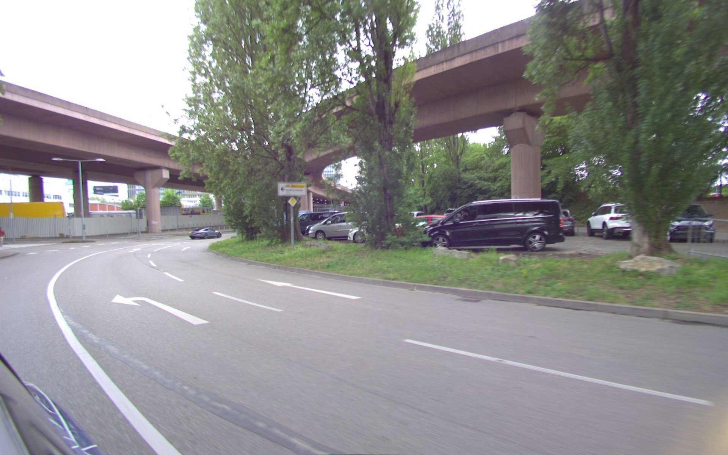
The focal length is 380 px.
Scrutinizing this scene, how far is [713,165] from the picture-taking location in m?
8.75

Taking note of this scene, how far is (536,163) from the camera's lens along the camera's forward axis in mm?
26801

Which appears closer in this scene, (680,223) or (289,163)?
(680,223)

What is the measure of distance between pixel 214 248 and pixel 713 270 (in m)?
25.3

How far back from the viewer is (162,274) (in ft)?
44.6

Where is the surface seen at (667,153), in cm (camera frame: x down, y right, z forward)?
(-162, 705, 862)

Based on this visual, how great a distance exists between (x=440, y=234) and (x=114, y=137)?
50.4 meters

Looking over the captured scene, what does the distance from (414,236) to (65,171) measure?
224 feet

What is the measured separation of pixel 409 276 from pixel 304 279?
10.9ft

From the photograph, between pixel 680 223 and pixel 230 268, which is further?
pixel 230 268

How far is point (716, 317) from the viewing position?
5.92 metres

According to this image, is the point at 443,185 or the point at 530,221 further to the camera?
the point at 443,185

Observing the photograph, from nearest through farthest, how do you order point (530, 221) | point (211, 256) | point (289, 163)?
point (530, 221), point (289, 163), point (211, 256)

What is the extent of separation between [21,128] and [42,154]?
18366 millimetres

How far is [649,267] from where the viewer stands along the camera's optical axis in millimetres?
8421

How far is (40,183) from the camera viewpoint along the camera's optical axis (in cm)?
6284

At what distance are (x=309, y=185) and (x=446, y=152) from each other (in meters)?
29.4

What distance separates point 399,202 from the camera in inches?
573

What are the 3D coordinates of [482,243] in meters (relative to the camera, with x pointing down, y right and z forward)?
(0.63, 4.64, 14.16)

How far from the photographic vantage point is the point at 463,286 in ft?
29.4

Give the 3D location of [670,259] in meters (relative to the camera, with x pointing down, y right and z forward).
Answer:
(0.72, 6.90, 8.37)

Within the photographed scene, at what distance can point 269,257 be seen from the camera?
18.2m

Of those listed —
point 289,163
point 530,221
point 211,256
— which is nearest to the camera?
point 530,221
